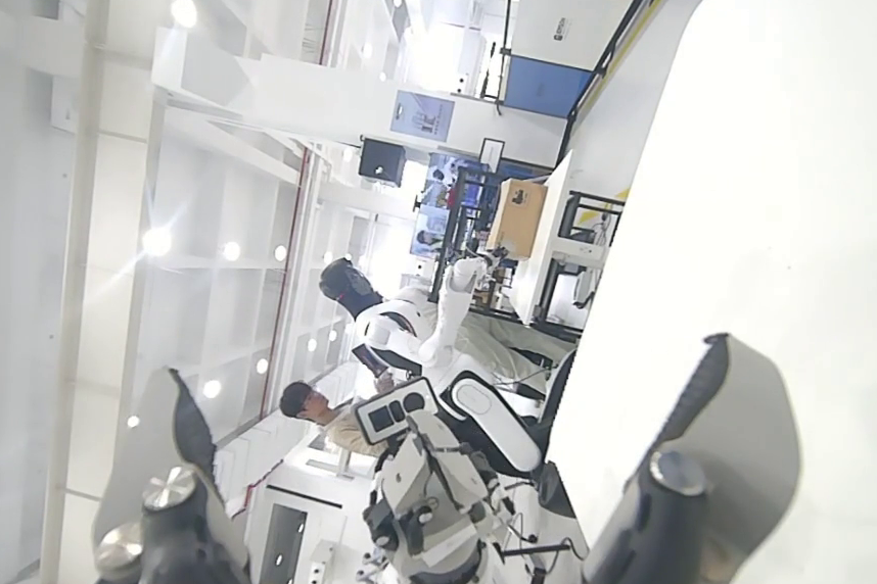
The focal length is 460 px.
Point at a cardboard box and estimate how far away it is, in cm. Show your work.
Location: (519, 209)
Edges: (508, 253), (526, 180)
Size in the image = √((526 - 508)² + (253 - 180)²) = 75 px
Actual size ≈ 26.8 cm
Distance = focal length · actual size / size in the image = 460 · 26.8 / 75 = 164.4 cm
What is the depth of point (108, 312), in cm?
306.0
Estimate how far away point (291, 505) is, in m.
4.88
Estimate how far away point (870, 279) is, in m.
0.21
